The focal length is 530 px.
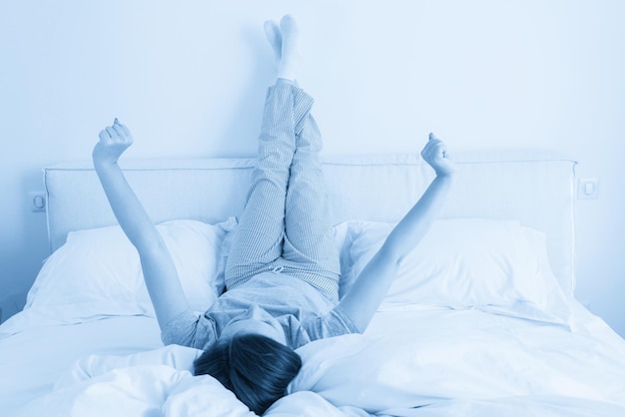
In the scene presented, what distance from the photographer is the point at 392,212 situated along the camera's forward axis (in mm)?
1912

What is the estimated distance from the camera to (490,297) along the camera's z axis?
1.60 metres

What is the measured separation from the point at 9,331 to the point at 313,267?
92 centimetres

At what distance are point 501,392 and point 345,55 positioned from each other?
4.75 feet

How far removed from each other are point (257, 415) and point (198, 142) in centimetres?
140

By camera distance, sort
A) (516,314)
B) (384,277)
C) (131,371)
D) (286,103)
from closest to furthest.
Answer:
(131,371) → (384,277) → (516,314) → (286,103)

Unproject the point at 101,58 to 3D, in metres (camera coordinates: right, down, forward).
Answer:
(-0.81, -0.58, 2.03)

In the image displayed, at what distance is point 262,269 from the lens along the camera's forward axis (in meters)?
1.69

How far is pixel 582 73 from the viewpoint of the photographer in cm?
197

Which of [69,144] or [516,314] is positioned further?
[69,144]

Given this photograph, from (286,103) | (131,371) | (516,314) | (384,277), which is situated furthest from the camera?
(286,103)

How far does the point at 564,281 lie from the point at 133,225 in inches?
57.8

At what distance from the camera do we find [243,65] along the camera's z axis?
2.04m

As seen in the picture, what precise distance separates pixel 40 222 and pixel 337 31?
4.68 ft

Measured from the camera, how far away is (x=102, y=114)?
6.79ft

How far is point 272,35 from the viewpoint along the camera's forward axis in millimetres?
1930

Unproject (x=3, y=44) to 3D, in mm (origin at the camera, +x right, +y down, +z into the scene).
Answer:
(-1182, -628, 2023)

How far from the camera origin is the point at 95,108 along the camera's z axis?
2.06m

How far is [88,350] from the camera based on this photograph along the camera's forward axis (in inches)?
54.3

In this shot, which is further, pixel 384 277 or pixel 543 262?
pixel 543 262

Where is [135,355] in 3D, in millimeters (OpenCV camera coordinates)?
(-362, 301, 1081)

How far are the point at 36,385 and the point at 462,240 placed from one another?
4.04ft

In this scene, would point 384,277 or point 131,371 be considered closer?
point 131,371
